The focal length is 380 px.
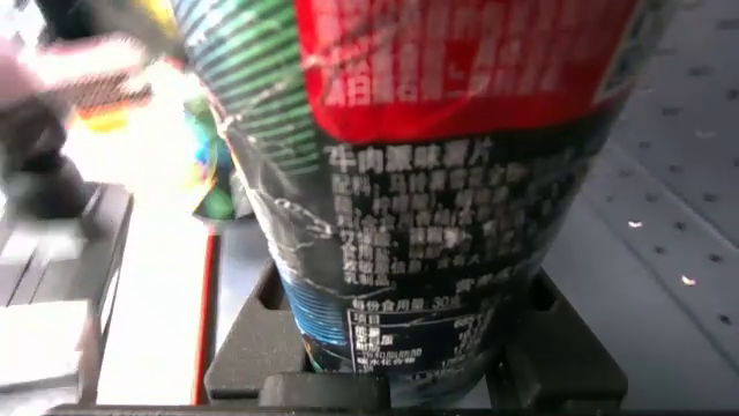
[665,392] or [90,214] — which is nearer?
[665,392]

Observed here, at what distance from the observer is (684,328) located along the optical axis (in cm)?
23.8

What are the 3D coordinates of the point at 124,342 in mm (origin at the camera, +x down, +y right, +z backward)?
(138, -246, -381)

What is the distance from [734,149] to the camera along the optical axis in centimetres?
20.4

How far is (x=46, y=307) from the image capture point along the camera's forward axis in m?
0.39

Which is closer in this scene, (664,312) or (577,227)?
(664,312)

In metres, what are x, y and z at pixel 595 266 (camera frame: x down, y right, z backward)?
(0.043, 0.166, -0.274)

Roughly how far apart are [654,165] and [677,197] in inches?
1.01

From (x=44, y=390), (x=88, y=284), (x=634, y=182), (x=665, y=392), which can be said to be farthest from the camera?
(x=88, y=284)

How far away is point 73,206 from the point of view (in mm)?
445

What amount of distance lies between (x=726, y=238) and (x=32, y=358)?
0.55 metres

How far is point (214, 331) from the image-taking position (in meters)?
0.24

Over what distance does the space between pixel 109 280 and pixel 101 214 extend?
3.93 inches

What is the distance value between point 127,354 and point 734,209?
490 mm

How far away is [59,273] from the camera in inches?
16.46

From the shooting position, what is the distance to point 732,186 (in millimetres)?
207

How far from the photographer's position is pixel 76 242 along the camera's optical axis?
0.45 metres

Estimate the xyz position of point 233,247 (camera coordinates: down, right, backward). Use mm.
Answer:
(31, -100, -285)

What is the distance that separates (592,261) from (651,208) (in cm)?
5.3

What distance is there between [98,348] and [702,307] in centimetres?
50.4

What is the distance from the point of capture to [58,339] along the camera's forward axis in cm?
36.3

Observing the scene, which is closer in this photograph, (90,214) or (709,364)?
(709,364)

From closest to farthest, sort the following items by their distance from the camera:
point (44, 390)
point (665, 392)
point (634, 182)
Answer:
point (665, 392) < point (634, 182) < point (44, 390)
